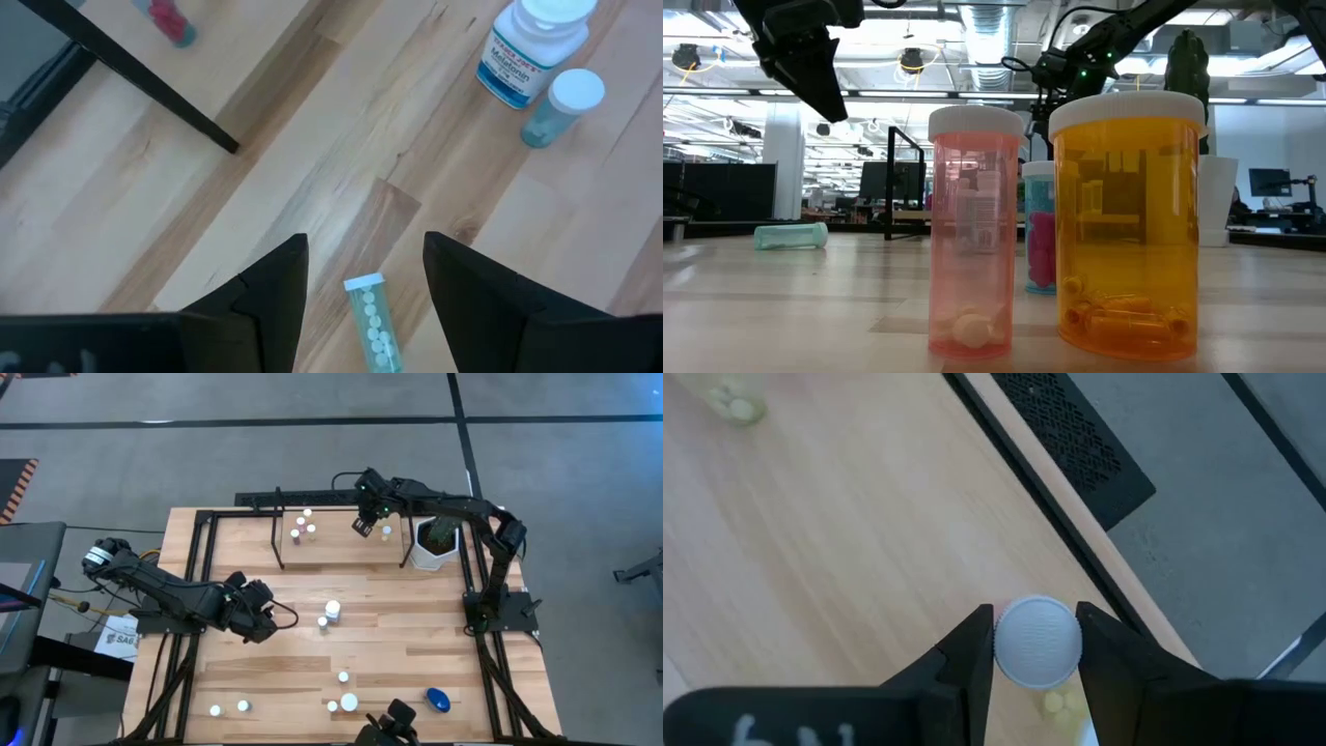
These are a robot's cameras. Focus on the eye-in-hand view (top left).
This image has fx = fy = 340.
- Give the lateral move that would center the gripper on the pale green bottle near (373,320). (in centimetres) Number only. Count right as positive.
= 1.4
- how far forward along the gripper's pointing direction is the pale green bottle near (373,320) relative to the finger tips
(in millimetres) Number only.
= 77
